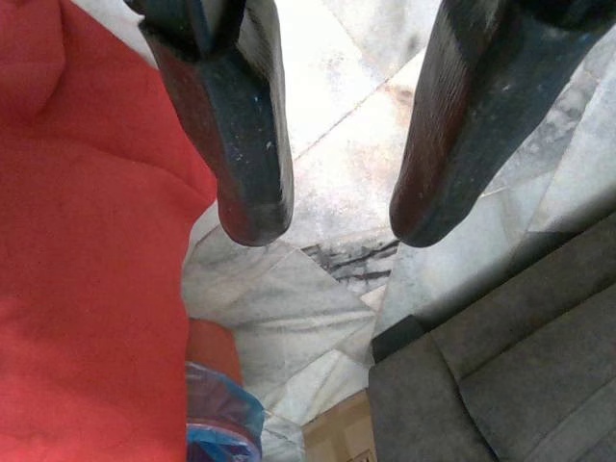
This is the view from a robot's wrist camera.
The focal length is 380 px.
depth of the pillow at (87, 241) (meters) = 0.311
depth of the point at (210, 331) (meters) = 0.794
depth of the point at (89, 258) (meters) = 0.303
depth of the point at (530, 360) (meters) = 0.630
depth of the point at (582, 321) (meters) = 0.613
depth of the point at (42, 44) (meters) = 0.391
